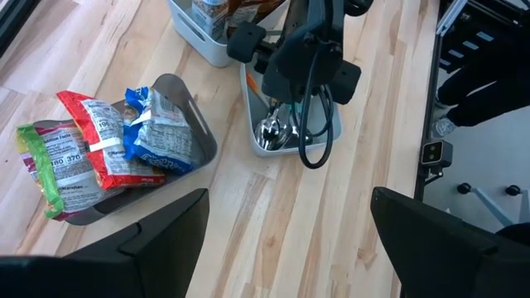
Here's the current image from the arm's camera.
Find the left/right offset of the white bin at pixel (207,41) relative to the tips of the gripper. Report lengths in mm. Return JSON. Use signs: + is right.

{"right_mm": -103}

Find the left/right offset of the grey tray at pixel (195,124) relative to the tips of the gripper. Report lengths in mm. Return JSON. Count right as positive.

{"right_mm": -120}

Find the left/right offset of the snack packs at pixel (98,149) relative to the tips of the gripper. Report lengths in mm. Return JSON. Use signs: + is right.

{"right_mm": -191}

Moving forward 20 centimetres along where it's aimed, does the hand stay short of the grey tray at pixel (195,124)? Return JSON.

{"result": true}

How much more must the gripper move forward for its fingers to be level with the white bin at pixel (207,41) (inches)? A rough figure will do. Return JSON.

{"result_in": 14}

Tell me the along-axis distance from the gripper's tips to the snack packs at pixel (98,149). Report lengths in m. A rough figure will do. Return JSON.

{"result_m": 0.17}

